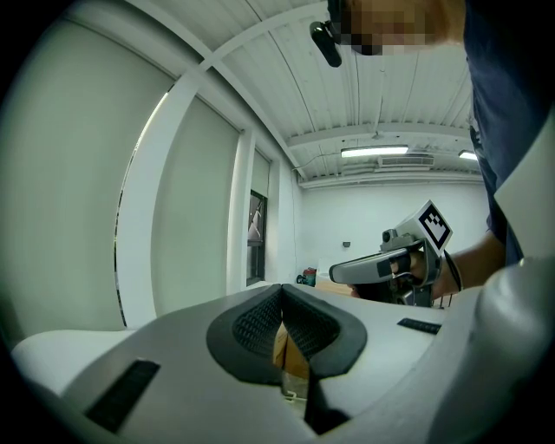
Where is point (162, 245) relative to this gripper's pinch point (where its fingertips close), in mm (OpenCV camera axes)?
(-847, 117, 648)

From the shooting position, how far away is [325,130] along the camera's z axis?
178.4 cm

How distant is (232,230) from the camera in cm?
134.5

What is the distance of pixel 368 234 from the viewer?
2755 mm

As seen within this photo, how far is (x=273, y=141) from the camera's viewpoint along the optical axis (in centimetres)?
197.0

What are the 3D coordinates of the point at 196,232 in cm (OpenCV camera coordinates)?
(-71.2, 9.1, 102.6)

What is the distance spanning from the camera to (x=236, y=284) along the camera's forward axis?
1255mm

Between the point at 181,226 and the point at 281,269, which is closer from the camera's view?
the point at 181,226

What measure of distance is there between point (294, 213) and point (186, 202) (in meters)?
2.17

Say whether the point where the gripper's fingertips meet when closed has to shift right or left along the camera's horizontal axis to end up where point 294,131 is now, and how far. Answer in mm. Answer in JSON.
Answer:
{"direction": "right", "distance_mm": 251}

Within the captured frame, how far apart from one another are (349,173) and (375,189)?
0.85 metres

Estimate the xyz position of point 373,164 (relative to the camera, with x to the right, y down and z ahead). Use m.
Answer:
(2.140, -1.317, 2.449)

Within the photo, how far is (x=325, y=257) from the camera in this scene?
9.988 feet

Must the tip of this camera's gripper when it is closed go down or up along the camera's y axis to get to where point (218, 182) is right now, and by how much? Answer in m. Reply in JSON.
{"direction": "up", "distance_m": 0.463}

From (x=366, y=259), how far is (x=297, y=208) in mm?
2886

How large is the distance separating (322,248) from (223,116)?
10.393ft

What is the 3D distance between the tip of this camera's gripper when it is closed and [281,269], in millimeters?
2146

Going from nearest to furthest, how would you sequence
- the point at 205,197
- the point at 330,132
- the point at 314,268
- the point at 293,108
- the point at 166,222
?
1. the point at 166,222
2. the point at 205,197
3. the point at 293,108
4. the point at 330,132
5. the point at 314,268

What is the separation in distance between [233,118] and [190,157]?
2.590 feet

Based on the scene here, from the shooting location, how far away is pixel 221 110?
1136 mm

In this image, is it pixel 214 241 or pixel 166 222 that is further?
pixel 214 241

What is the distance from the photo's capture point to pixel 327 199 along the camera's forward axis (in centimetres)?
322.7

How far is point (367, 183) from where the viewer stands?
2.83 meters

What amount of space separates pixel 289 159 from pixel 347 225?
6.727ft

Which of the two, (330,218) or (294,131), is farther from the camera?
(330,218)

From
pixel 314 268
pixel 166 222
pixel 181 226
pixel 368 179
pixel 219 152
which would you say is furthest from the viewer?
pixel 314 268

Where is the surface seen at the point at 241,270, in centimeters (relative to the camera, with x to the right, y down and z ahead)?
(-37.8, 48.8, 126.4)
